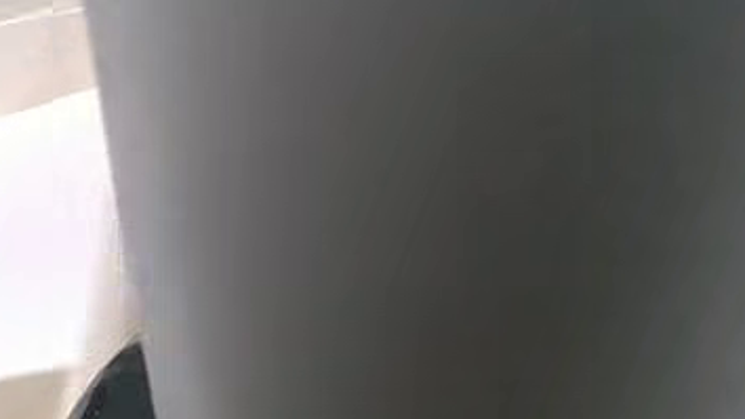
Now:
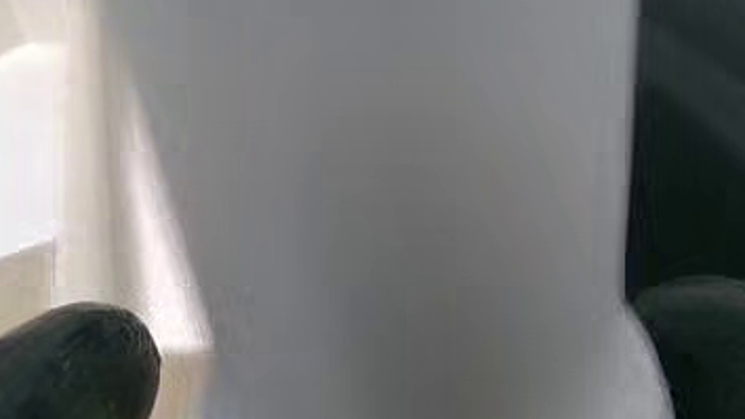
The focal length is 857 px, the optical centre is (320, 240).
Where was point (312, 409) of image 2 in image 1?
out of view
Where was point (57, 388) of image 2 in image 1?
on the gripper
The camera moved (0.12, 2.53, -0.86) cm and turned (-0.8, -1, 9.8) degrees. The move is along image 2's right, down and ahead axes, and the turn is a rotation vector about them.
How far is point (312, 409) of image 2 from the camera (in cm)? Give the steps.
Same point in image 1: out of view, so can't triangulate
Depth by eye ≈ 6.6 cm
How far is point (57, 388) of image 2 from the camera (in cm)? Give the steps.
Same point in image 1: it moves with the camera, so can't triangulate
Depth by eye ≈ 7.6 cm
